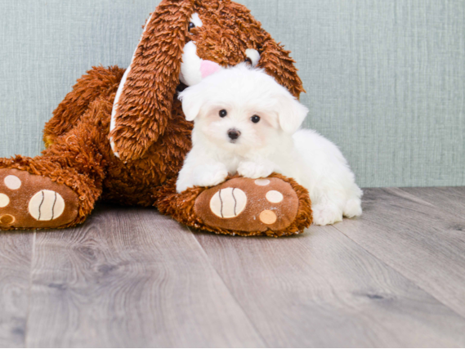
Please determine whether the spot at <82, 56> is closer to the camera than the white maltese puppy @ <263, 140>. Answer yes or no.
no
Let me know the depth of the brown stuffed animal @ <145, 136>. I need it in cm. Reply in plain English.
89.4 cm from the camera.
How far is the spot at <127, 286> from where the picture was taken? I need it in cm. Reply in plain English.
70.2 cm, roughly.
